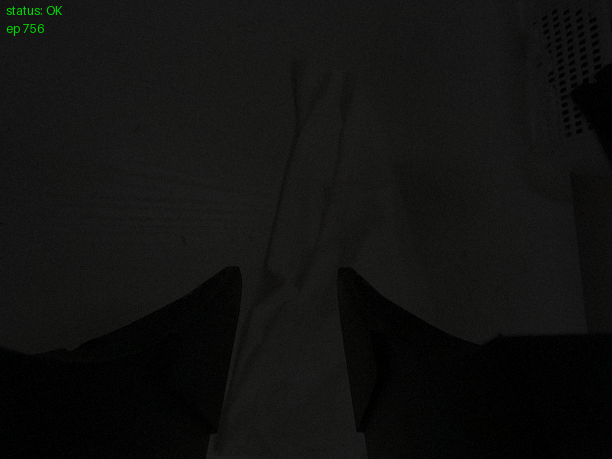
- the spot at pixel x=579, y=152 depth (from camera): 50 centimeters
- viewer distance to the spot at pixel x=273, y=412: 23 centimeters
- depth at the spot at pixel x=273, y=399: 23 centimeters
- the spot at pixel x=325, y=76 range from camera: 29 centimeters
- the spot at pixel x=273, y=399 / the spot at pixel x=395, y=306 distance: 17 centimeters
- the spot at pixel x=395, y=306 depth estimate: 10 centimeters
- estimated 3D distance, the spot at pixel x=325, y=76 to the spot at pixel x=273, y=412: 24 centimeters
